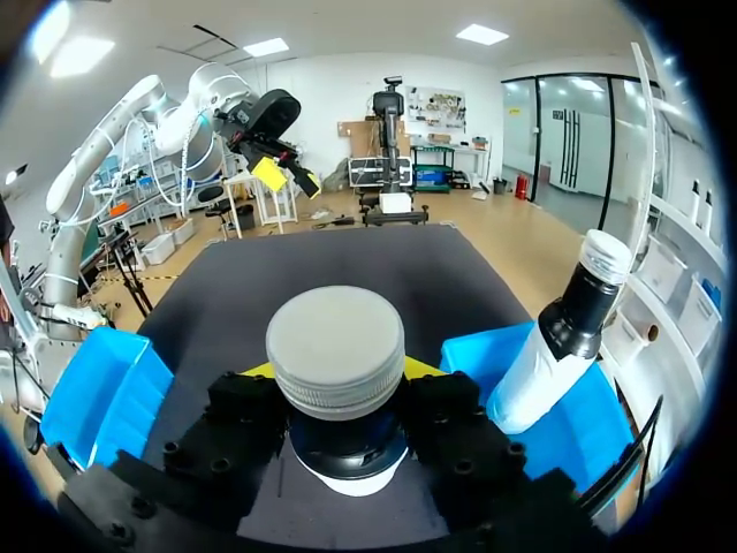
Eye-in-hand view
The distance between the lens and point 162,237 is 7.4 feet.
Going straight from point 162,237 to the cap at 334,346 covers 10.5 feet.
The z-distance from the camera to the cap at 334,346 is 0.2 feet.
When point 270,309 and point 415,466 are compared by camera distance, the farther is point 270,309.
